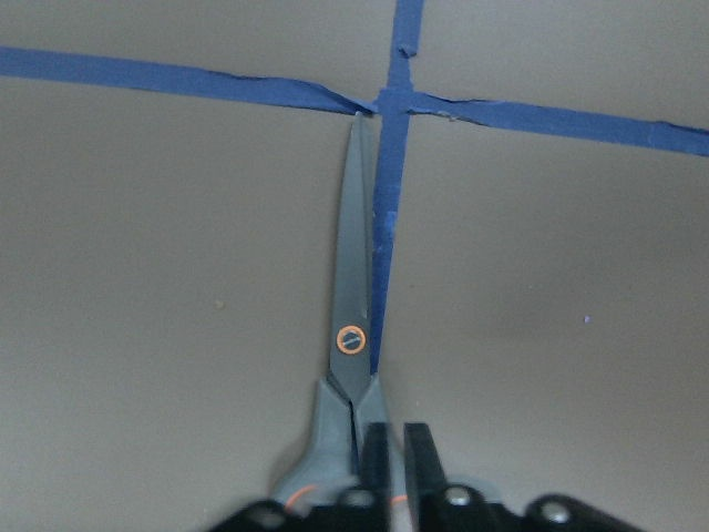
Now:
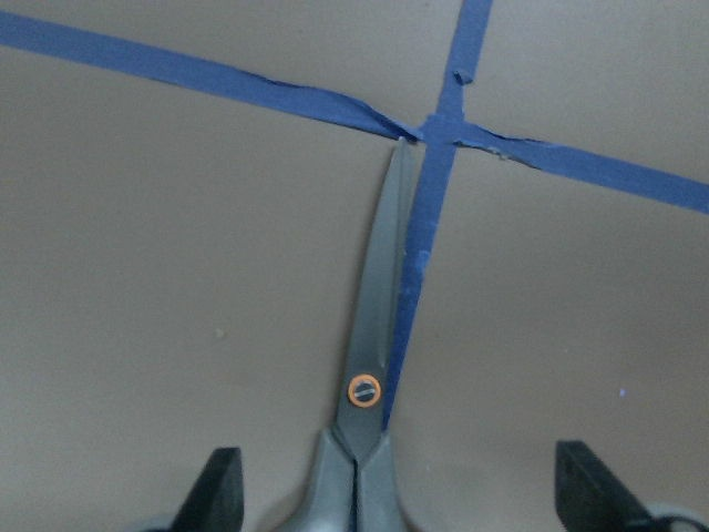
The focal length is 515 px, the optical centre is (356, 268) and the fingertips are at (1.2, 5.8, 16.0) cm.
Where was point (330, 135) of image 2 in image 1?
[294, 118]
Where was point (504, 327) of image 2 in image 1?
[471, 272]
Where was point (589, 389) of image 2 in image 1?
[555, 318]
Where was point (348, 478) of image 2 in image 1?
[345, 417]
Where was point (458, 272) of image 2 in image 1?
[424, 227]
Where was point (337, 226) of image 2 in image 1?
[310, 198]
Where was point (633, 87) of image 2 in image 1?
[564, 40]
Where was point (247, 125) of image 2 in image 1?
[220, 119]
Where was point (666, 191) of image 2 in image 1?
[608, 131]
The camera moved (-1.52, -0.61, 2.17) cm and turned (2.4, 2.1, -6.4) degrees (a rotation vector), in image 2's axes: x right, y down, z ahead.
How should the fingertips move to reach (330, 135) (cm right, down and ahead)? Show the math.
Same point in image 1: (294, 118)
Lens distortion: small
Corrected for the turn = (294, 118) rotated by (-2.4, -2.1, 6.4) degrees = (291, 134)
Disparity in x = 291 − 330 = -39 px
Pixels from centre = 291 − 356 = -65 px
Depth = (focal length × move right − pixels from centre × move ahead) ÷ disparity = (515 × (-1.52) − (-65) × 2.17) ÷ (-39) = (-782.8 − (-141.05)) ÷ (-39) = -641.75 ÷ (-39) = 16.5 cm
Right of the camera = (x − centre x) × depth ÷ focal length = (330 − 356) × 16.5 ÷ 515 = -0.8 cm
Down from the camera = (y − centre y) × depth ÷ focal length = (135 − 268) × 16.5 ÷ 515 = -4.3 cm
Offset = (right, down, depth) − fingertips = (-0.8, -4.3, 16.5) − (1.2, 5.8, 16.0) = (-2.0, -10.1, 0.5) cm
Would the fingertips close on that exact spot? no
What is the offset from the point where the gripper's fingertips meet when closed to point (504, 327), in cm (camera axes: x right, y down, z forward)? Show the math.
Same point in image 1: (471, 272)
Lens distortion: small
Corrected for the turn = (471, 272) rotated by (-2.4, -2.1, 6.4) degrees = (449, 305)
Disparity in x = 449 − 504 = -55 px
Pixels from centre = 449 − 356 = 93 px
Depth = (focal length × move right − pixels from centre × move ahead) ÷ disparity = (515 × (-1.52) − 93 × 2.17) ÷ (-55) = (-782.8 − 201.81) ÷ (-55) = -984.61 ÷ (-55) = 17.9 cm
Right of the camera = (x − centre x) × depth ÷ focal length = (504 − 356) × 17.9 ÷ 515 = 5.1 cm
Down from the camera = (y − centre y) × depth ÷ focal length = (327 − 268) × 17.9 ÷ 515 = 2.1 cm
Offset = (right, down, depth) − fingertips = (5.1, 2.1, 17.9) − (1.2, 5.8, 16.0) = (3.9, -3.7, 1.9) cm
Would the fingertips close on that exact spot? no
